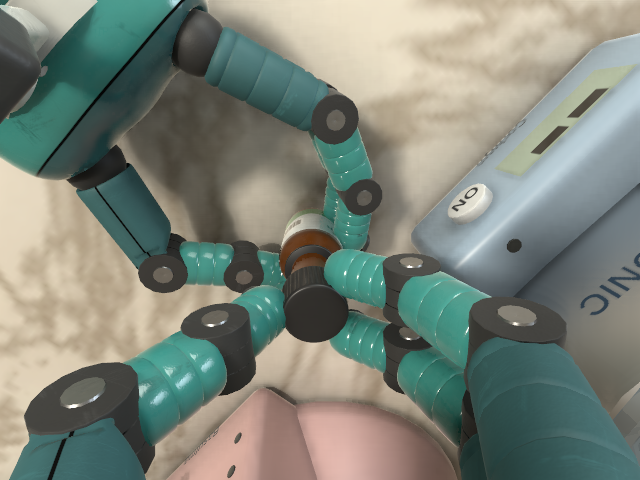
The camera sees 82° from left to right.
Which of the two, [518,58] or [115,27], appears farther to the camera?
[518,58]

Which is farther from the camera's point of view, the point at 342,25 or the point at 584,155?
the point at 342,25

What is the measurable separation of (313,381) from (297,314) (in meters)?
0.135

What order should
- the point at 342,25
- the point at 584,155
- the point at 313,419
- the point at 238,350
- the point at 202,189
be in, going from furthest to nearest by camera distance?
the point at 313,419
the point at 202,189
the point at 342,25
the point at 584,155
the point at 238,350

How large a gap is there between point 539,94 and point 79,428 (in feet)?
0.724

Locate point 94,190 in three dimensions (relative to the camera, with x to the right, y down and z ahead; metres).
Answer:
(-0.082, -0.018, 0.134)

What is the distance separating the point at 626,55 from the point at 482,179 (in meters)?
0.070

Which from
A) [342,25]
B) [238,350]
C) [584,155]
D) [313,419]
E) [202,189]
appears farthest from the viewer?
[313,419]

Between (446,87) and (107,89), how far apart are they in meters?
0.148

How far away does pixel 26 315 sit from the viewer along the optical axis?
0.212 meters

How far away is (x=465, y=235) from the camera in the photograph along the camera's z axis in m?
0.155

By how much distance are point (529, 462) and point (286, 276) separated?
11.3cm

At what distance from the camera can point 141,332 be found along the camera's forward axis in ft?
0.718

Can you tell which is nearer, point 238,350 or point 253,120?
point 238,350

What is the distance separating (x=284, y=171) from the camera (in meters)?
0.192

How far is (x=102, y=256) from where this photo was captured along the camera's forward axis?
0.202 metres

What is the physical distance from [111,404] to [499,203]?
5.73 inches

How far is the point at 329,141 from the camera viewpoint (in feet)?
0.443

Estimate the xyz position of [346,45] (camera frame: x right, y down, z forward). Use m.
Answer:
(0.012, -0.091, 0.174)

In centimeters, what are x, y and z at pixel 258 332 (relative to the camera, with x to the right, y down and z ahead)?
(-1.8, 2.6, 10.6)

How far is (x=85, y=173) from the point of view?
0.132 m

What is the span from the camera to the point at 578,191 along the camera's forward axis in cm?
14.2

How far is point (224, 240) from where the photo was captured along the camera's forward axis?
0.665 ft
